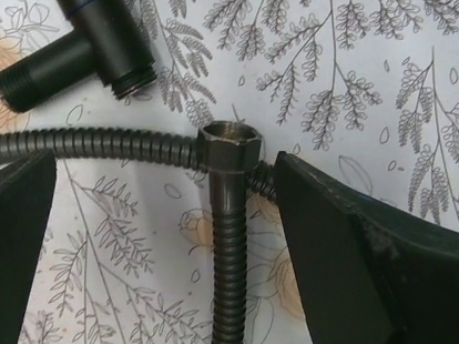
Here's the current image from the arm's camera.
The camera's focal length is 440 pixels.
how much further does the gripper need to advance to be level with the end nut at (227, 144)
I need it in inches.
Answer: 0.3 inches.
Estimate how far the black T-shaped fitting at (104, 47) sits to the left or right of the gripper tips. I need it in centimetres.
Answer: Left 2.4 centimetres.
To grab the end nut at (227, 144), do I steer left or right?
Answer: Right.
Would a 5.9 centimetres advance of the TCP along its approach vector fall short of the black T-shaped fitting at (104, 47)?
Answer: Nope.
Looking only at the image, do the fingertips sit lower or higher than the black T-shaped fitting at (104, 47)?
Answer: Lower.
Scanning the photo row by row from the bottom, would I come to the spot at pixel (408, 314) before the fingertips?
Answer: Yep.
